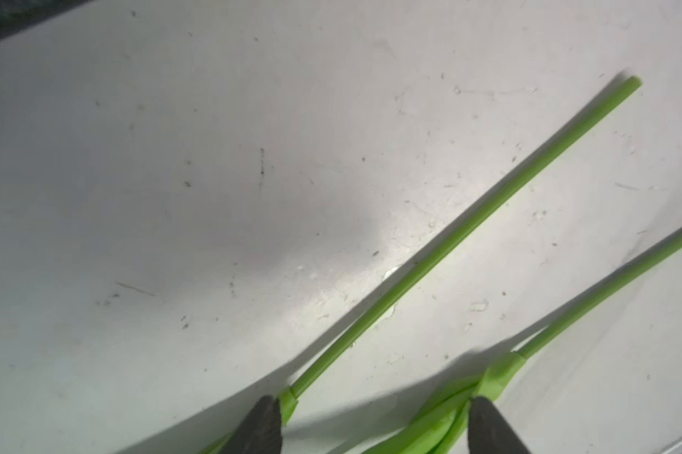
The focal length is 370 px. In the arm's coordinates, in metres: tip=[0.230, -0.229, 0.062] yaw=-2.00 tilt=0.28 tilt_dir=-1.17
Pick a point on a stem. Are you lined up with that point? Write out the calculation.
Stem: at (593, 114)
Going straight down, the gripper lands at: (356, 321)
Error right in the picture ≈ 0.091 m
Error up in the picture ≈ 0.069 m
Picture right, in the arm's axes = (cos(yaw), sin(yaw)) = (cos(-2.00), sin(-2.00)) = (-0.416, -0.909)
Picture up, in the arm's axes = (-sin(yaw), cos(yaw)) = (0.909, -0.416)
Move = error right × picture right + error up × picture up = 0.091 × (-0.416, -0.909) + 0.069 × (0.909, -0.416) = (0.025, -0.111) m
Target = tip + move = (0.230, -0.229) + (0.025, -0.111) = (0.255, -0.340) m
Distance to move = √(0.025² + (-0.111)²) = 0.114 m
Lined up (within 0.02 m)? 0.114 ≥ 0.02, so no
